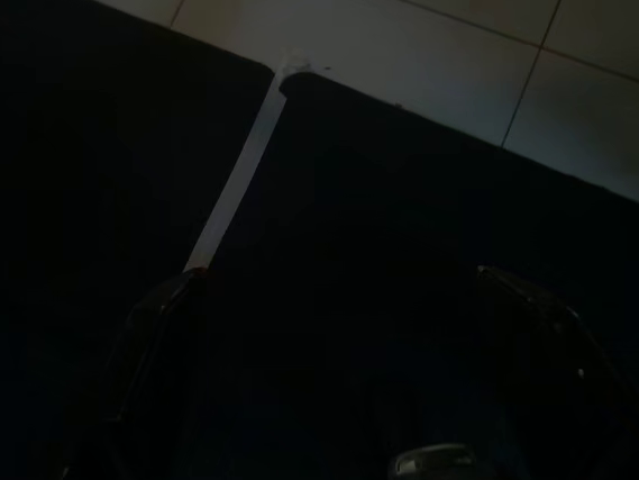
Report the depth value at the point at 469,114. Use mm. Roughly 680 mm
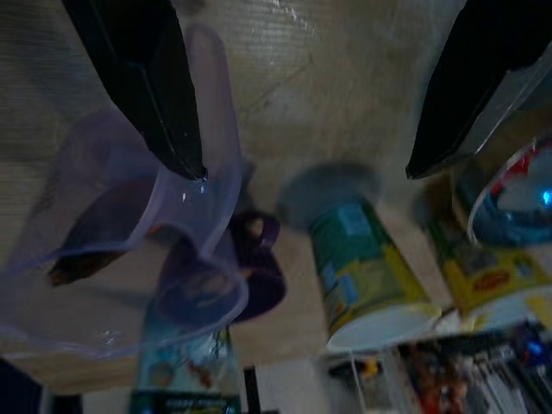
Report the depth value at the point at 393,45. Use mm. Roughly 184 mm
